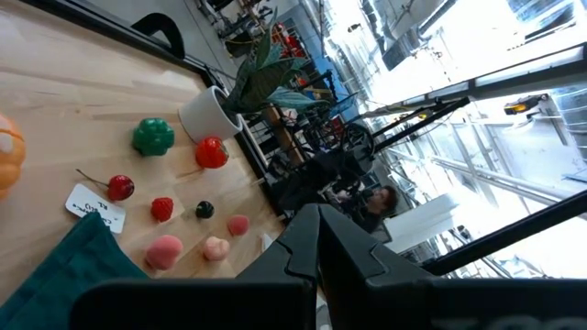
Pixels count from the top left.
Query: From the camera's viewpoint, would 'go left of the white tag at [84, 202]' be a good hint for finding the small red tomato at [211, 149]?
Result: no
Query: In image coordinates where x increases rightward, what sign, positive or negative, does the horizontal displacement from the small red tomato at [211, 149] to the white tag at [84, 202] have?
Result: negative
